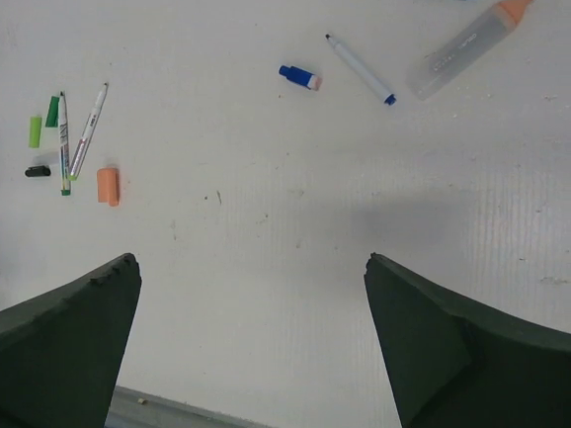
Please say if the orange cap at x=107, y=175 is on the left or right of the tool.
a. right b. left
b

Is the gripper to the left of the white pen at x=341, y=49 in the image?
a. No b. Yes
b

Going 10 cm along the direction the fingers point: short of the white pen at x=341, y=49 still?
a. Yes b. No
a

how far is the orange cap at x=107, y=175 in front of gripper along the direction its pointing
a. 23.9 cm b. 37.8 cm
a

